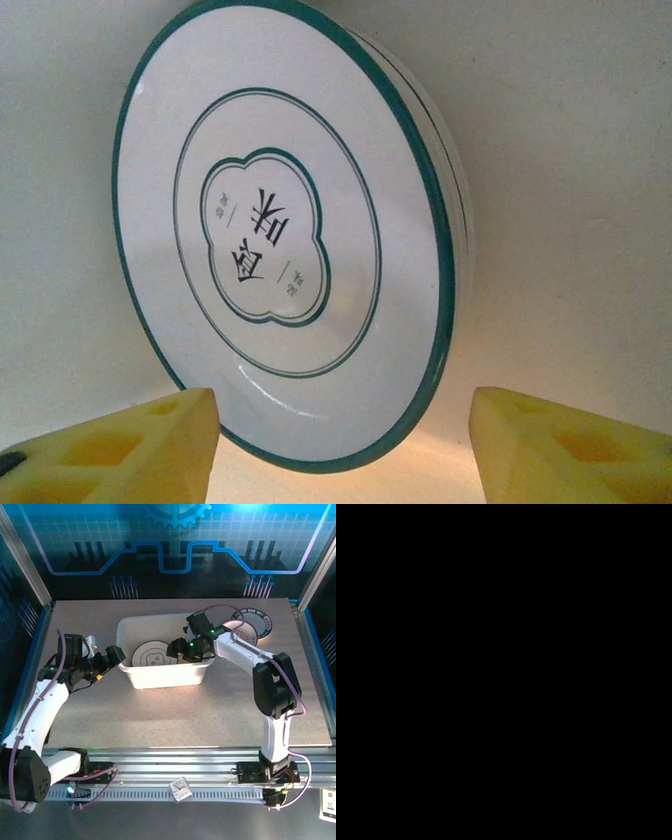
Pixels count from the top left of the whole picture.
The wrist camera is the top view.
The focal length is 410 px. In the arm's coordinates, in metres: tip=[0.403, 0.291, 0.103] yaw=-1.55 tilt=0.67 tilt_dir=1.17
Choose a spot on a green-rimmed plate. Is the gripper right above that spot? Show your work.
Green-rimmed plate: at (284, 241)
Where the gripper would land: (423, 344)
Offset right in the image ≈ -0.058 m
Offset up in the image ≈ 0.027 m
Image right, in the arm's axes = (cos(yaw), sin(yaw)) = (cos(-1.55), sin(-1.55)) = (0.021, -1.000)
Image up, in the arm's axes = (-sin(yaw), cos(yaw)) = (1.000, 0.021)
Move = offset right * image right + offset up * image up = -0.058 * (0.021, -1.000) + 0.027 * (1.000, 0.021) = (0.026, 0.059) m
New position = tip + move = (0.403, 0.291) + (0.026, 0.059) = (0.429, 0.350) m
Distance to move = sqrt(0.026^2 + 0.059^2) = 0.064 m
Lined up (within 0.02 m)? 0.064 >= 0.02, so no
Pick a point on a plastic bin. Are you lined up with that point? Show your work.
Plastic bin: at (588, 158)
Where the gripper would land: (423, 344)
Offset right in the image ≈ 0.034 m
Offset up in the image ≈ 0.056 m
Image right, in the arm's axes = (cos(yaw), sin(yaw)) = (cos(-1.55), sin(-1.55)) = (0.021, -1.000)
Image up, in the arm's axes = (-sin(yaw), cos(yaw)) = (1.000, 0.021)
Move = offset right * image right + offset up * image up = 0.034 * (0.021, -1.000) + 0.056 * (1.000, 0.021) = (0.057, -0.033) m
New position = tip + move = (0.403, 0.291) + (0.057, -0.033) = (0.460, 0.258) m
Distance to move = sqrt(0.057^2 + (-0.033)^2) = 0.066 m
Lined up (within 0.02 m)? 0.066 >= 0.02, so no
